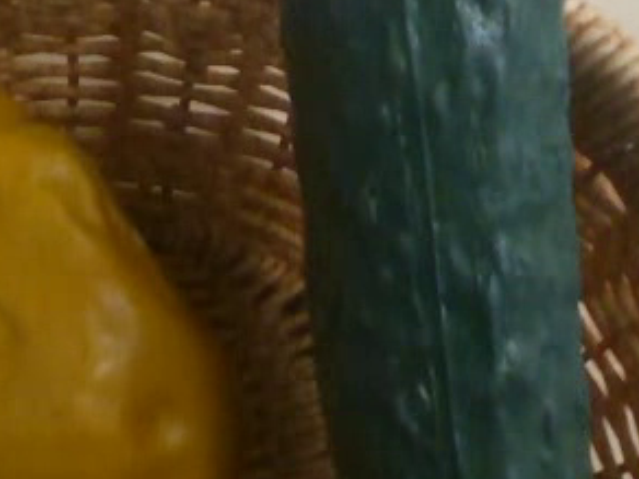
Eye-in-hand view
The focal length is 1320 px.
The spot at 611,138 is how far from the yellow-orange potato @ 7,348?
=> 0.099 m
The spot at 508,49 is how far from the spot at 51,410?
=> 0.091 m
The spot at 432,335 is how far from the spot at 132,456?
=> 0.068 m
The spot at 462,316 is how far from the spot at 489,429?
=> 0.014 m
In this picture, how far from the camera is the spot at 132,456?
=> 0.203 m
